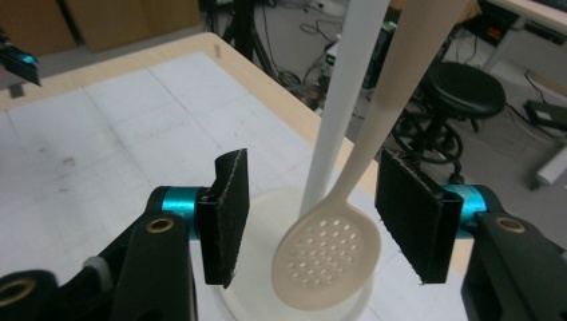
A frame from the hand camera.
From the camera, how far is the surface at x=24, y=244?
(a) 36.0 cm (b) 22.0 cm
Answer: a
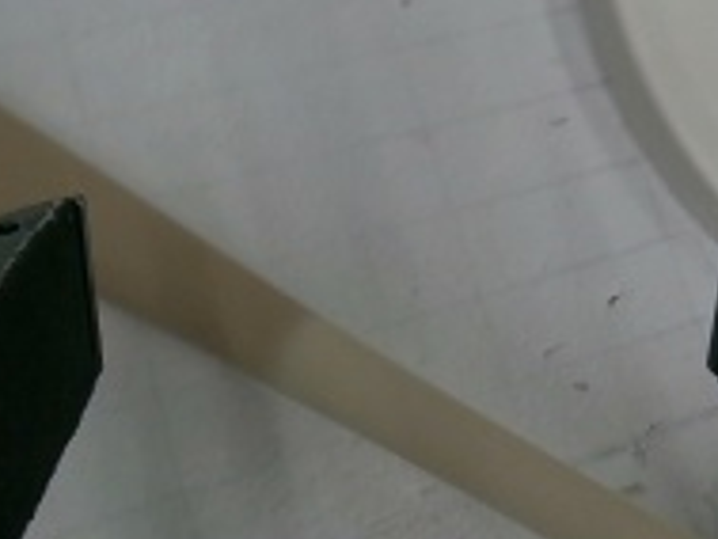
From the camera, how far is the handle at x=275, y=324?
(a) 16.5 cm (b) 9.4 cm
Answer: a
